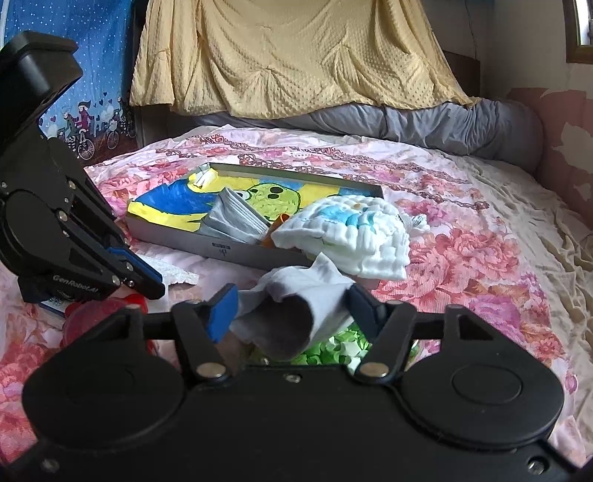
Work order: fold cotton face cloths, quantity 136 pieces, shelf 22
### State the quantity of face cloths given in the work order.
136 pieces

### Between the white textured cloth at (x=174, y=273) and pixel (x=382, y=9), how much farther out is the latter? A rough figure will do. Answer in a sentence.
Subtracting the depth of the white textured cloth at (x=174, y=273) from that of pixel (x=382, y=9) gives 75 cm.

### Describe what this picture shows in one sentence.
A black gripper holds a grey cloth above a bed with a pink floral cover, where a shallow box with a colourful lining and a white and blue quilted cloth also lie.

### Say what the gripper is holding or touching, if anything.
A grey cloth

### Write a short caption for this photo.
Gripper handling cloth on a floral bed

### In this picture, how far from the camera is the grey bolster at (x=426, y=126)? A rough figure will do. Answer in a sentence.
From the viewpoint of this photo, the grey bolster at (x=426, y=126) is 90 cm away.

